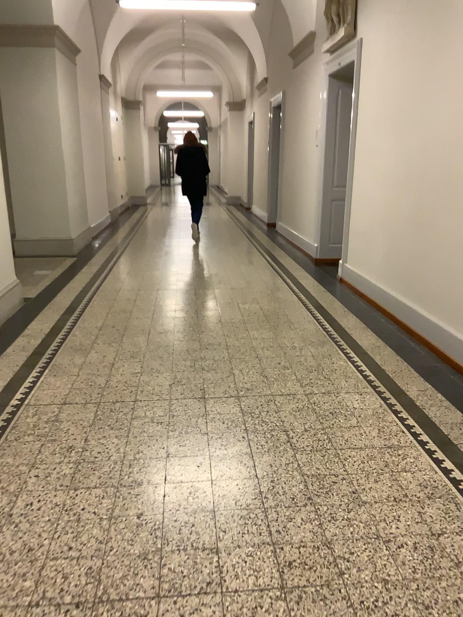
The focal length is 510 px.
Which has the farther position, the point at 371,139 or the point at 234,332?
the point at 371,139

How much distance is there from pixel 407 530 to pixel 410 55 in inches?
141

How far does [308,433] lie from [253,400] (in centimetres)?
45

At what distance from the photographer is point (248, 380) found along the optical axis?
124 inches

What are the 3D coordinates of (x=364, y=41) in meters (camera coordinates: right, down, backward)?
(1.24, -2.42, -4.73)

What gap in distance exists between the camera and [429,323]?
366cm

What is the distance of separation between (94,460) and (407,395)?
177 centimetres

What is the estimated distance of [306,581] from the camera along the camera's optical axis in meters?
1.67

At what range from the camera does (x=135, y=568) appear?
1713 mm

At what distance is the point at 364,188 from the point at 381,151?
376 millimetres

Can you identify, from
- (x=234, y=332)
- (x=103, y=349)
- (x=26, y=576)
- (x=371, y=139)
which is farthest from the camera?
(x=371, y=139)

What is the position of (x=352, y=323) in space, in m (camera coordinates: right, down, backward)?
(1.00, 0.17, -4.19)

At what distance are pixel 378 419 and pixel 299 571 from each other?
116 centimetres

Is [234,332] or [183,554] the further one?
[234,332]

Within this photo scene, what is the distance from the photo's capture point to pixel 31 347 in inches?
144

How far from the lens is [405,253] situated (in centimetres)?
417

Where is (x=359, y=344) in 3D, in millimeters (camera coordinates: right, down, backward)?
(940, 314, -3719)

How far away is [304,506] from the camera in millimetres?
2016

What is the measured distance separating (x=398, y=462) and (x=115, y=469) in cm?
126

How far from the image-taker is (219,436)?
253cm

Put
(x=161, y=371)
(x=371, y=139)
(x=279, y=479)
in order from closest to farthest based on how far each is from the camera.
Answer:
(x=279, y=479) < (x=161, y=371) < (x=371, y=139)

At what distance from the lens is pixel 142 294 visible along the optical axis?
498 cm

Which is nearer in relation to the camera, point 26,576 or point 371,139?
point 26,576
